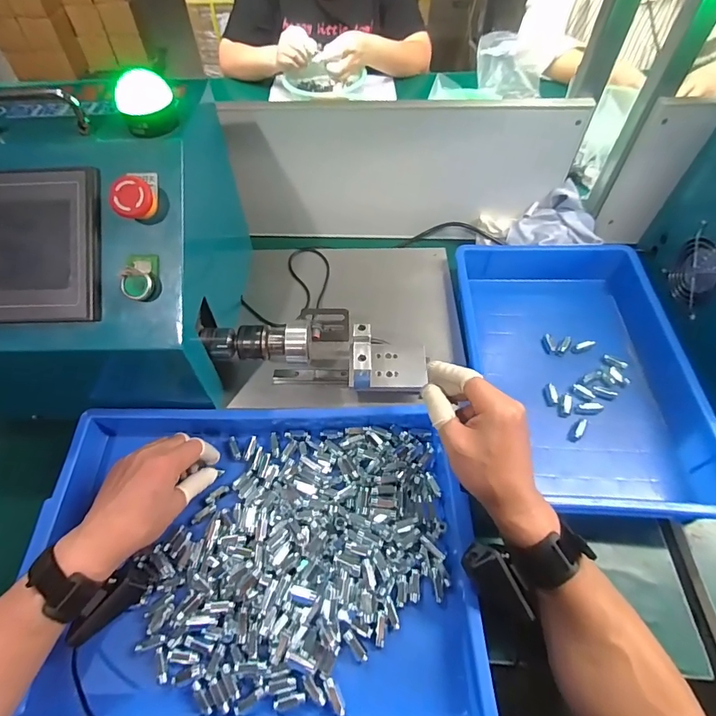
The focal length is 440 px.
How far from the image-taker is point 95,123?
0.411 meters

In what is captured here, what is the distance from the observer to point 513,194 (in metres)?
0.671

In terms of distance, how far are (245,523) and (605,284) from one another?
59.6 centimetres

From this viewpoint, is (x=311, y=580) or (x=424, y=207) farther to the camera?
(x=424, y=207)

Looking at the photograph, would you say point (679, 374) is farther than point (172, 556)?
Yes

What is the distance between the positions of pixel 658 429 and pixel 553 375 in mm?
125

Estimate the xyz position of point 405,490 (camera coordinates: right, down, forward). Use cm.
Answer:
(4.9, 14.0, 48.6)

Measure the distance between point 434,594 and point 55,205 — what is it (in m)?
0.521

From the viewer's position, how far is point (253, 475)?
500 mm

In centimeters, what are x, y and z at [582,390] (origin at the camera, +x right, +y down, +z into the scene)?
(27.7, 3.8, 56.4)

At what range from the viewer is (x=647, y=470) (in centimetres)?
51.9

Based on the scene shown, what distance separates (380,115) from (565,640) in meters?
0.643

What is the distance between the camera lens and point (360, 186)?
0.697 metres

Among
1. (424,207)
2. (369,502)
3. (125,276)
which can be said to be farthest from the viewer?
(424,207)

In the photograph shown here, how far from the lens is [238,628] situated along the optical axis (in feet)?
1.365

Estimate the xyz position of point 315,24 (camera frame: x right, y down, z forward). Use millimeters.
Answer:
(-109, -840, 1039)

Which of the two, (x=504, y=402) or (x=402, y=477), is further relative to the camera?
(x=402, y=477)

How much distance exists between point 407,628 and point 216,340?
1.145 ft

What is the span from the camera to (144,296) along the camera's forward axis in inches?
15.60

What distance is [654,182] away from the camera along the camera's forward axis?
0.605 m

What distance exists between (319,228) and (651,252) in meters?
0.496

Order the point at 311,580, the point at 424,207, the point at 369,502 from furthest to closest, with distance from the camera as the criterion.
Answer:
the point at 424,207, the point at 369,502, the point at 311,580

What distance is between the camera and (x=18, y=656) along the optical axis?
1.117 ft
